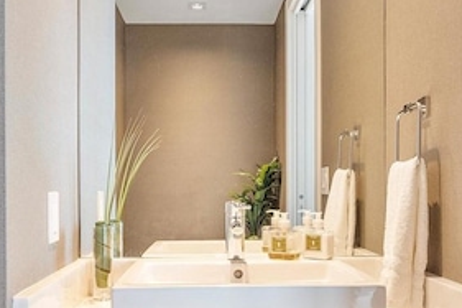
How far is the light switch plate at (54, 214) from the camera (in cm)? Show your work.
Edge pixels: (53, 191), (53, 244)
Actual size ≈ 11.3 cm
Size in the image = 244 − 191 = 53 px
Focal length ≈ 630 px
Depth = focal length × actual size ÷ size in the image = 630 × 11.3 ÷ 53 = 134.3 cm
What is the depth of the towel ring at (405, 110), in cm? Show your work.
Edge pixels: (422, 95), (418, 157)
Actual size ≈ 13.6 cm
Size in the image = √((422 − 418)² + (157 − 95)²) = 62 px
Depth = focal length × actual size ÷ size in the image = 630 × 13.6 ÷ 62 = 138.2 cm
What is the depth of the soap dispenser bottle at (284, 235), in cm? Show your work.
Edge pixels: (284, 212), (284, 260)
Actual size ≈ 13.4 cm
Size in the image = 260 − 212 = 48 px
Depth = focal length × actual size ÷ size in the image = 630 × 13.4 ÷ 48 = 175.9 cm
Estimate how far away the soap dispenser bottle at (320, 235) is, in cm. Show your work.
Edge pixels: (317, 212), (318, 259)
Actual size ≈ 13.4 cm
Size in the image = √((318 − 317)² + (259 − 212)²) = 47 px
Depth = focal length × actual size ÷ size in the image = 630 × 13.4 ÷ 47 = 179.6 cm
